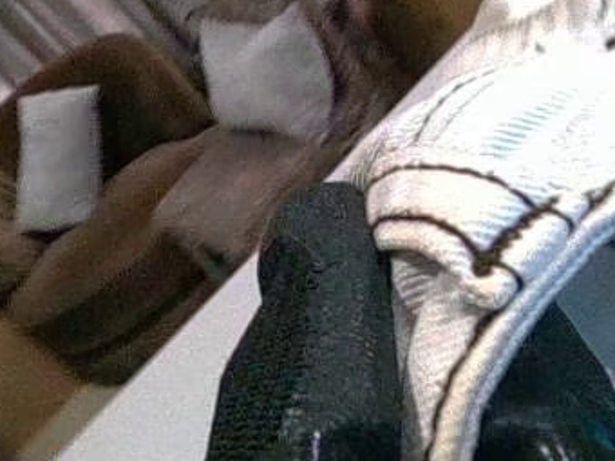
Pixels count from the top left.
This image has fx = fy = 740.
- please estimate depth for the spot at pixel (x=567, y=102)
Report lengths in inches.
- 2.8 inches.
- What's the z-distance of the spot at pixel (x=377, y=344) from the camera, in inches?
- 2.4 inches.
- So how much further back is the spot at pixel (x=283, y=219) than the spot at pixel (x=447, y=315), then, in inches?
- 0.8 inches.
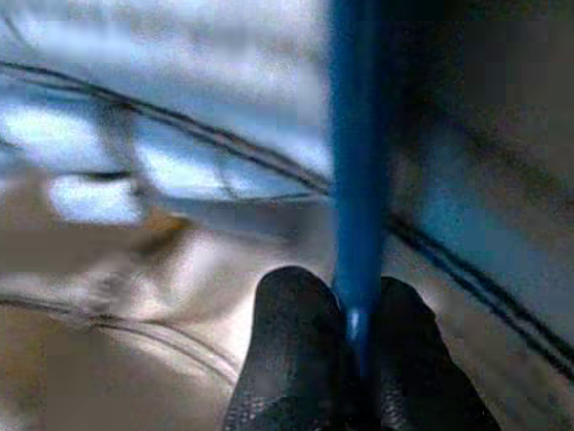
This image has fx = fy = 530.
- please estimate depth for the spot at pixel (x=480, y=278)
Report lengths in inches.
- 3.4 inches.
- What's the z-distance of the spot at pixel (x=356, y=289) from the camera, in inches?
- 3.2 inches.
